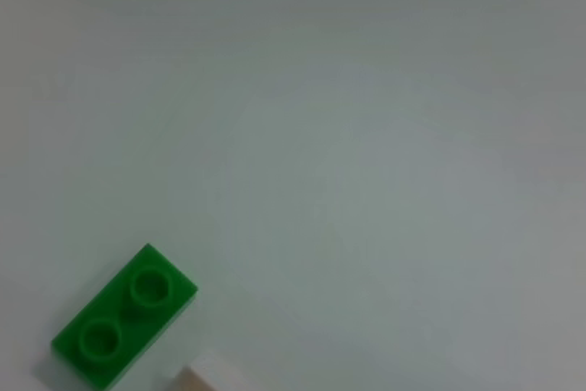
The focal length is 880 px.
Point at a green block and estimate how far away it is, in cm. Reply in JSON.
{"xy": [122, 322], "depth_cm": 18.5}
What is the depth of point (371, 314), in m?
0.200
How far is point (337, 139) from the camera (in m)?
0.212
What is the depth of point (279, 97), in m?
0.213
